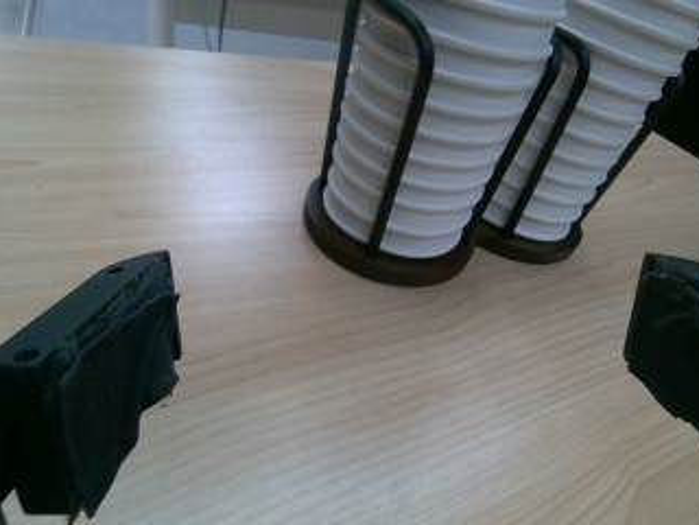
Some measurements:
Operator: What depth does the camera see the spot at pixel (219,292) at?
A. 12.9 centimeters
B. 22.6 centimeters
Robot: B
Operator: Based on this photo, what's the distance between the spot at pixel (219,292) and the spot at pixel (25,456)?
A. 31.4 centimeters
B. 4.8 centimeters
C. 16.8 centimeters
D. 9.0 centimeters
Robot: C
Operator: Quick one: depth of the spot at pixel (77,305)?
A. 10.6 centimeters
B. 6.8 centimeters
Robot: B
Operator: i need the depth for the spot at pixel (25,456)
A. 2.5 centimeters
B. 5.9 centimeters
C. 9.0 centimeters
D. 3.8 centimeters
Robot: B
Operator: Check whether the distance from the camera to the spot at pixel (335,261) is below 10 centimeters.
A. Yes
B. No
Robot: B
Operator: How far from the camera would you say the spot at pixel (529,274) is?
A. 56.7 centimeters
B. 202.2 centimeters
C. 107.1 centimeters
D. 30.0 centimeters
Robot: D
